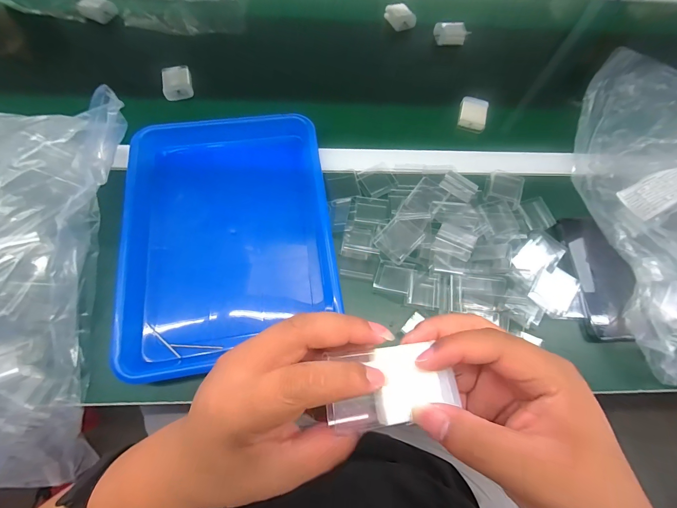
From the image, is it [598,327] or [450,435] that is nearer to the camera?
[450,435]

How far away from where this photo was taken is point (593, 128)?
44.5 cm

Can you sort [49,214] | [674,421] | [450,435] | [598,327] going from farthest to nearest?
[674,421], [598,327], [49,214], [450,435]

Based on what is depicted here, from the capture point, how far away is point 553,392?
15.8cm

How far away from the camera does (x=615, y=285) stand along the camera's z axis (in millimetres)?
384

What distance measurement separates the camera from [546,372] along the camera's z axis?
159mm

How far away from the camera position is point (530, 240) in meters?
0.384

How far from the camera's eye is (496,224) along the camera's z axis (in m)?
0.397

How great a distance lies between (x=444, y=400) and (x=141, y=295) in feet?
1.135

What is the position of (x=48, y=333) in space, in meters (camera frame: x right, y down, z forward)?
(-0.298, 0.082, 0.310)

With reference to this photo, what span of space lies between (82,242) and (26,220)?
50 millimetres

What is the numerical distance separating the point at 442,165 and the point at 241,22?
513mm

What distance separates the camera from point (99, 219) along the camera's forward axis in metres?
0.346

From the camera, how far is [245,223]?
0.410m

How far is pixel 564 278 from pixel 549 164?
199 mm

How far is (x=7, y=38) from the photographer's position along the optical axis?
0.972 m

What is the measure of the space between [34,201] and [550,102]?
1068 mm

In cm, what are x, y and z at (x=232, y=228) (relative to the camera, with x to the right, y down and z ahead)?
(-14.3, -3.4, 40.5)

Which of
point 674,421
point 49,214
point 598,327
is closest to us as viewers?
point 49,214

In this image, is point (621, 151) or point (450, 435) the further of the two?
point (621, 151)

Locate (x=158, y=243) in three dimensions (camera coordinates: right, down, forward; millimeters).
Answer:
(-225, -13, 378)

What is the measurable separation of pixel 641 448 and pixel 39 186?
2069 millimetres
